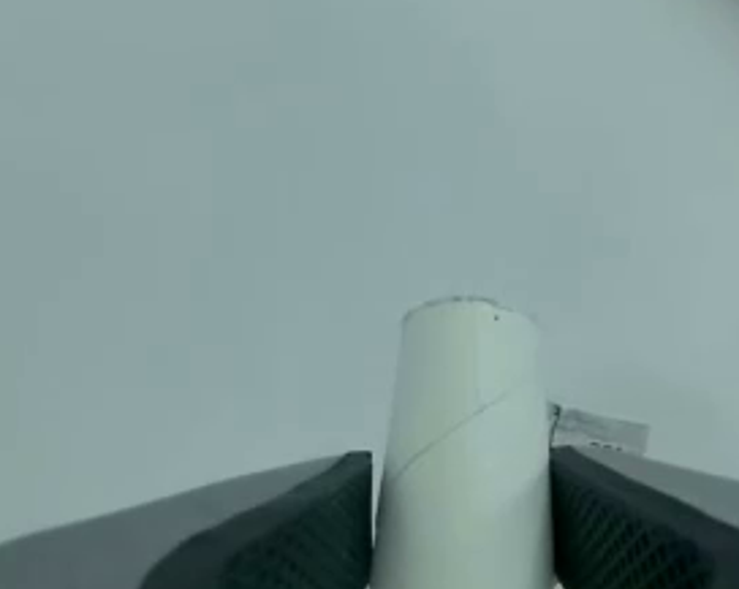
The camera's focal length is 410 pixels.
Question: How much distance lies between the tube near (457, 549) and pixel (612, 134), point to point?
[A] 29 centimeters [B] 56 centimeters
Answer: [B] 56 centimeters

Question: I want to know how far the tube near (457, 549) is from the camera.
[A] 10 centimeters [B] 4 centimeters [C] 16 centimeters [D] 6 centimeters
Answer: [A] 10 centimeters

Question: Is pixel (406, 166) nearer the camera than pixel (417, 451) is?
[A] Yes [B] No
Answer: [B] No

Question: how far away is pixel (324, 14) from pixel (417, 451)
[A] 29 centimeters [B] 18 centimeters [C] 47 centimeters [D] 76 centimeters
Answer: [C] 47 centimeters

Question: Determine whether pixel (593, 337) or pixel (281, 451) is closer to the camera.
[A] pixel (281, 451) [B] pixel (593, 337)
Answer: [A] pixel (281, 451)

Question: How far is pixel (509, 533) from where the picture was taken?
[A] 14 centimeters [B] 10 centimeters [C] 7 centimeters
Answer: [B] 10 centimeters

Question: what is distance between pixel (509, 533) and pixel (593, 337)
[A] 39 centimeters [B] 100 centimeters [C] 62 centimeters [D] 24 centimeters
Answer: [A] 39 centimeters

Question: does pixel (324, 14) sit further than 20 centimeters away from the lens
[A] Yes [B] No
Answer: [A] Yes

